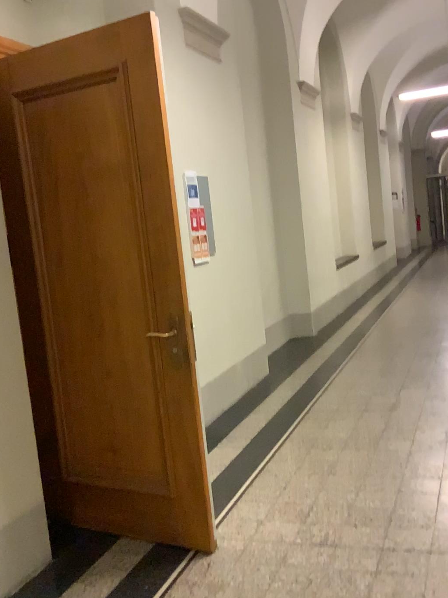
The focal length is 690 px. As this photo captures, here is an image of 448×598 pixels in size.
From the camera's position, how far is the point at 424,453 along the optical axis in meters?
3.97

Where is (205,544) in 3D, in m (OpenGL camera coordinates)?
(-0.08, -1.10, -3.14)

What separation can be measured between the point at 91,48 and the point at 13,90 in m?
0.55

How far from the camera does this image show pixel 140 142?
2985 mm

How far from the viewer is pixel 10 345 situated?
3055mm

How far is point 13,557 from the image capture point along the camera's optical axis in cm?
300

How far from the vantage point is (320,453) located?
4.15 meters

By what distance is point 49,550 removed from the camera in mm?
3258

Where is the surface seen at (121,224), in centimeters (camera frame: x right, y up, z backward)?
(-47, 34, -315)

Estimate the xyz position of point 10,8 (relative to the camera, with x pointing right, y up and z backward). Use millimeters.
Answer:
(-1168, 1585, -3774)

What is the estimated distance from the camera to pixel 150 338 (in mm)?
3141

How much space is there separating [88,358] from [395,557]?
5.44ft

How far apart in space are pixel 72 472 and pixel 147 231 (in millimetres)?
1385

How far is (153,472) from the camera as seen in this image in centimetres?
329

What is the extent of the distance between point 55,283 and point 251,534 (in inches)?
60.2

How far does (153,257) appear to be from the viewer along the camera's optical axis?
3.06 metres
